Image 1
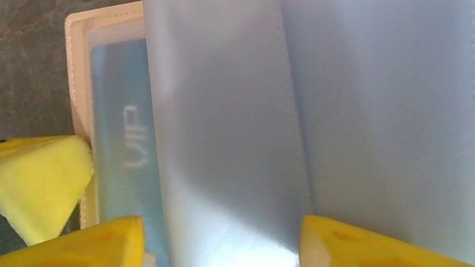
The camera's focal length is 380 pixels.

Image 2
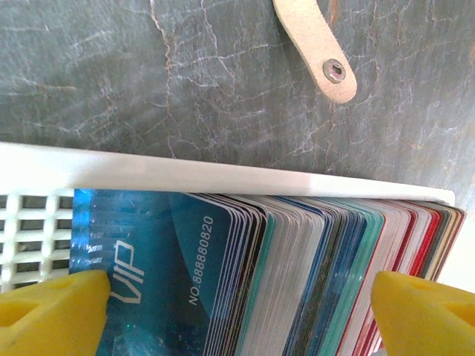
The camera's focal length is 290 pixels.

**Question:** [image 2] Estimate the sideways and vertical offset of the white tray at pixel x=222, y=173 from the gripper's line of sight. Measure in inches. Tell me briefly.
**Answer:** 0.2 inches to the left and 1.6 inches up.

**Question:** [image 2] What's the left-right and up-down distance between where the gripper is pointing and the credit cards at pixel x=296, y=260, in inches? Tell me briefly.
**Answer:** Shift it 0.7 inches to the right and 0.4 inches up.

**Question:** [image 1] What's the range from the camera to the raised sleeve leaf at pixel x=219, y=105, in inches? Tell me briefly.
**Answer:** About 3.6 inches.

